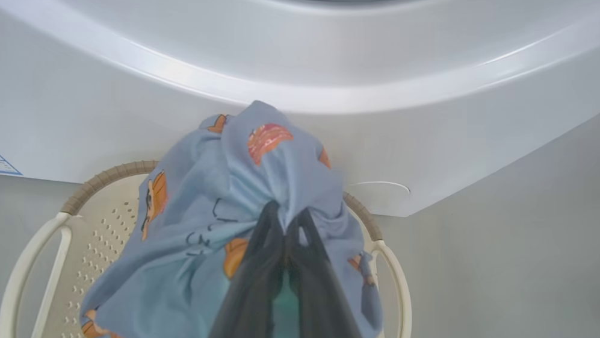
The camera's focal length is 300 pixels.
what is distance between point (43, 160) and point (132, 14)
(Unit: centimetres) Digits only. 18.9
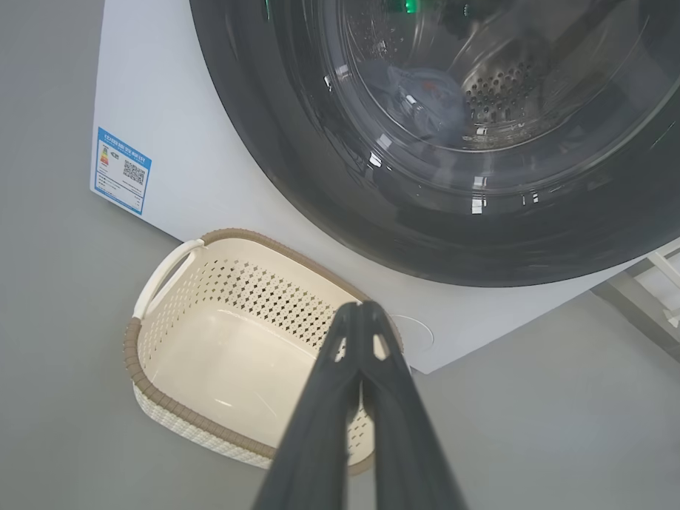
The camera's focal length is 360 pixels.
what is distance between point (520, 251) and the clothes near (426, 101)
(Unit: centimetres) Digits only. 19.7
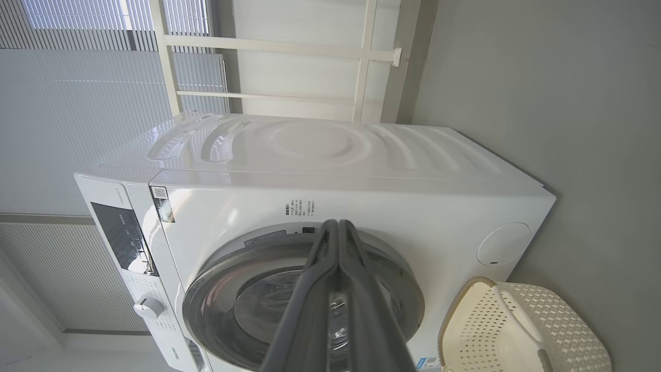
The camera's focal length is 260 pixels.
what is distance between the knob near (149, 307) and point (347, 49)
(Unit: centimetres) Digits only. 105.5
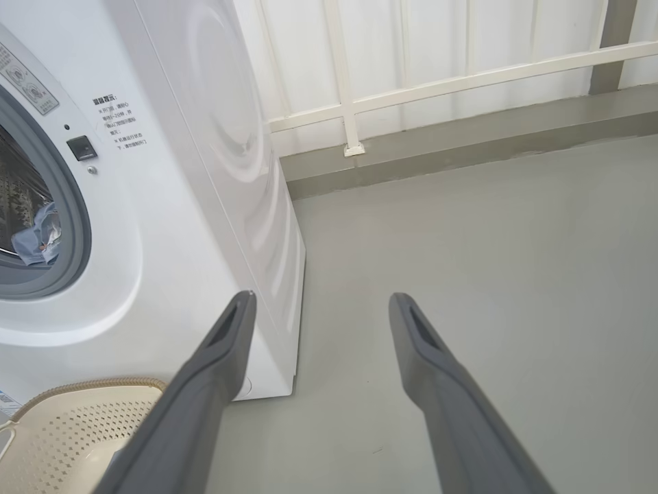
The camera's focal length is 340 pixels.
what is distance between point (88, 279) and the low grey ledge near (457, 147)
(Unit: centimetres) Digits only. 101.4
